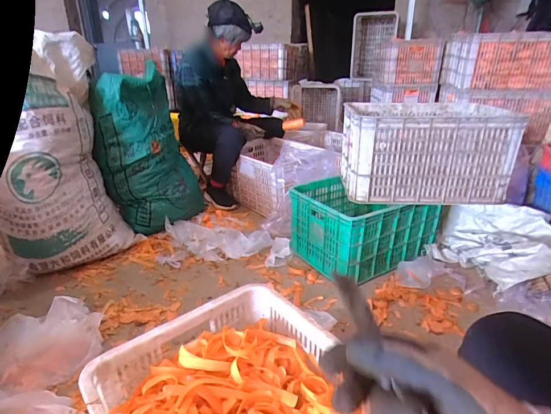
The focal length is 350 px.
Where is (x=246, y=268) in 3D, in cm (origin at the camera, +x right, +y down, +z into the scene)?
(-10.8, 22.6, 127.6)

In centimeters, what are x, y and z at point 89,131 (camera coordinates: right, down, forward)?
(-68.0, -27.5, 126.2)

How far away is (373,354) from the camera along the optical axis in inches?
9.59

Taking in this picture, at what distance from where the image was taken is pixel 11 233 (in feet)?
3.698

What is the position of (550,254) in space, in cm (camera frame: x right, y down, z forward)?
(82.2, 14.2, 103.6)

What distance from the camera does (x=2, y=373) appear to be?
82.2 centimetres

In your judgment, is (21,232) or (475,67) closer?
(21,232)

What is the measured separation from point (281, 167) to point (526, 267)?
918mm

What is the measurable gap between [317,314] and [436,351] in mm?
787

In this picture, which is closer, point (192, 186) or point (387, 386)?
point (387, 386)

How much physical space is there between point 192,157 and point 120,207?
26.90 inches

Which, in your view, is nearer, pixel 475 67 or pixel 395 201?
pixel 395 201

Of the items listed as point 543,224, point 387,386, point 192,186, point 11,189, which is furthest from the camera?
point 192,186

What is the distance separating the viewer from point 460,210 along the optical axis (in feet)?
4.464

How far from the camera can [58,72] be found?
3.827 feet

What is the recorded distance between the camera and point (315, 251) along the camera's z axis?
1.224 metres

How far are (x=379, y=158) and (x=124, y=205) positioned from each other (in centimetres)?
102.8

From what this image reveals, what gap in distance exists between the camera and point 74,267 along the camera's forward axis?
49.66 inches

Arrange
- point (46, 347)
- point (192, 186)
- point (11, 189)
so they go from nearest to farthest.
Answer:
point (46, 347)
point (11, 189)
point (192, 186)

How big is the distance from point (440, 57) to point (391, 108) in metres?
1.068

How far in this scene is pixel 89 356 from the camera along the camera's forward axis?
2.870ft

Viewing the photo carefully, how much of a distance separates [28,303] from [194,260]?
53.8 centimetres

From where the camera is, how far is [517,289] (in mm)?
1002
